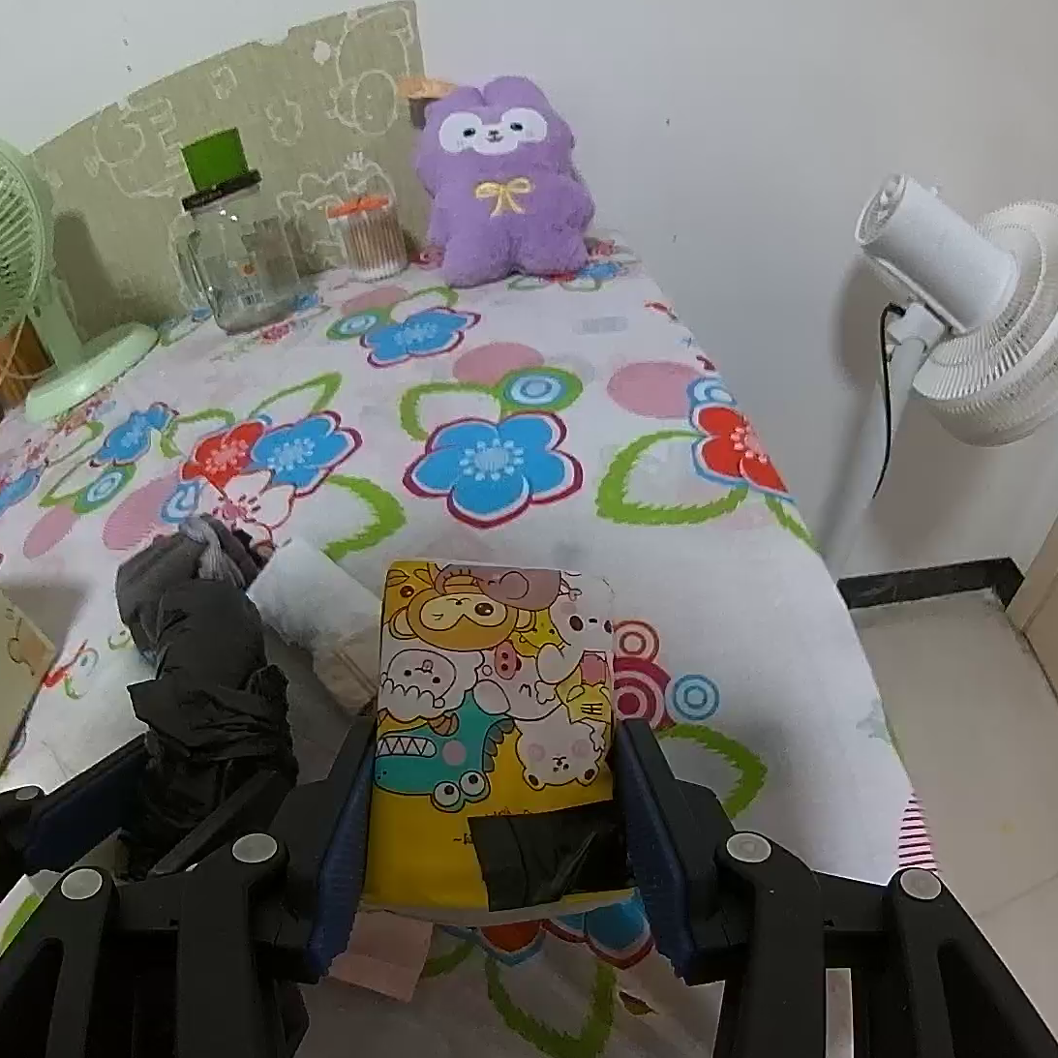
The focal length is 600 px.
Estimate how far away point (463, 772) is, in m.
0.104
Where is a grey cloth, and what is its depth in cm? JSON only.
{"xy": [205, 551], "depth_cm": 20.2}
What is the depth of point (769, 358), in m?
0.641
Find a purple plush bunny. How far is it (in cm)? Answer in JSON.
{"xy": [496, 153], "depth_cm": 38.9}
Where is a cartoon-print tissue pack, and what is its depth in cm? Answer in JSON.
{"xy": [496, 822], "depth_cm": 10.0}
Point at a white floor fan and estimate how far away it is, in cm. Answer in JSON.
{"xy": [980, 354], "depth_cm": 38.7}
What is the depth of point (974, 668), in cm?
88.2
